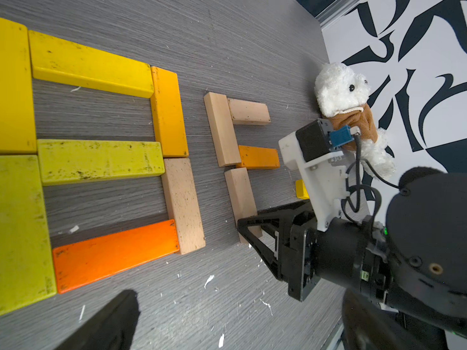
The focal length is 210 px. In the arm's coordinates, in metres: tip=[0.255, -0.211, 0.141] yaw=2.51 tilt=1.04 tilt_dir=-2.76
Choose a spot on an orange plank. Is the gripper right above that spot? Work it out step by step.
Orange plank: at (94, 259)
Spot straight below the gripper: (135, 284)
Error right in the image ≈ -0.037 m
Error up in the image ≈ 0.019 m
Image right, in the arm's axes = (cos(yaw), sin(yaw)) = (cos(2.51), sin(2.51)) = (-0.807, 0.590)
Image up, in the arm's axes = (-sin(yaw), cos(yaw)) = (-0.590, -0.807)
Move = error right · image right + error up · image up = -0.037 · (-0.807, 0.590) + 0.019 · (-0.590, -0.807) = (0.019, -0.037) m
Target = tip + move = (0.255, -0.211) + (0.019, -0.037) = (0.274, -0.248) m
Distance to move = √(0.019² + (-0.037)²) = 0.042 m
Lined up (within 0.02 m)? 0.042 ≥ 0.02, so no
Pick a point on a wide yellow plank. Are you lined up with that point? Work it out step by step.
Wide yellow plank: at (16, 247)
Spot straight below the gripper: (135, 284)
Error right in the image ≈ -0.080 m
Error up in the image ≈ 0.025 m
Image right, in the arm's axes = (cos(yaw), sin(yaw)) = (cos(2.51), sin(2.51)) = (-0.807, 0.590)
Image up, in the arm's axes = (-sin(yaw), cos(yaw)) = (-0.590, -0.807)
Move = error right · image right + error up · image up = -0.080 · (-0.807, 0.590) + 0.025 · (-0.590, -0.807) = (0.050, -0.067) m
Target = tip + move = (0.255, -0.211) + (0.050, -0.067) = (0.305, -0.278) m
Distance to move = √(0.050² + (-0.067)²) = 0.084 m
Lined up (within 0.02 m)? 0.084 ≥ 0.02, so no
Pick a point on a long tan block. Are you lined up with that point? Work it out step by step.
Long tan block: at (217, 104)
Spot straight below the gripper: (135, 284)
Error right in the image ≈ 0.064 m
Error up in the image ≈ 0.197 m
Image right, in the arm's axes = (cos(yaw), sin(yaw)) = (cos(2.51), sin(2.51)) = (-0.807, 0.590)
Image up, in the arm's axes = (-sin(yaw), cos(yaw)) = (-0.590, -0.807)
Move = error right · image right + error up · image up = 0.064 · (-0.807, 0.590) + 0.197 · (-0.590, -0.807) = (-0.168, -0.121) m
Target = tip + move = (0.255, -0.211) + (-0.168, -0.121) = (0.087, -0.332) m
Distance to move = √((-0.168)² + (-0.121)²) = 0.207 m
Lined up (within 0.02 m)? 0.207 ≥ 0.02, so no
